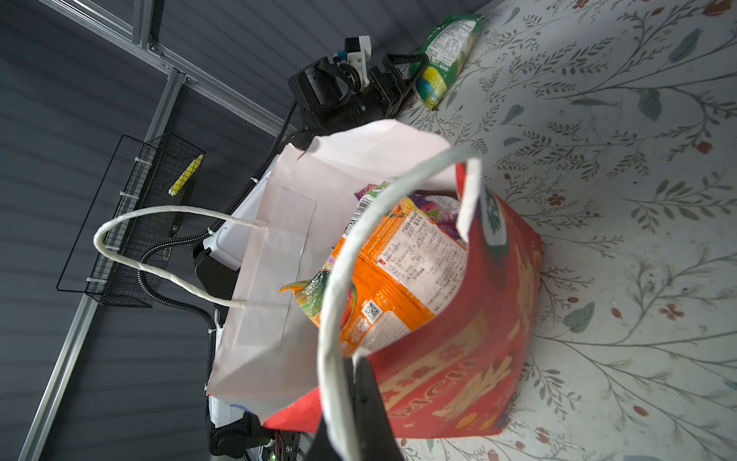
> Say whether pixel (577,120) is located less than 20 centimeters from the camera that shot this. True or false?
false
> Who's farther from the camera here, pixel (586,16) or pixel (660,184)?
pixel (586,16)
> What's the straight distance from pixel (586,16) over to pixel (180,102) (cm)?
89.6 centimeters
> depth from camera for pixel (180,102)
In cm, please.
73.6 centimeters
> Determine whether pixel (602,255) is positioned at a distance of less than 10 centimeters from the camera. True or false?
false
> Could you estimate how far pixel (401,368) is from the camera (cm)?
11.1 centimeters
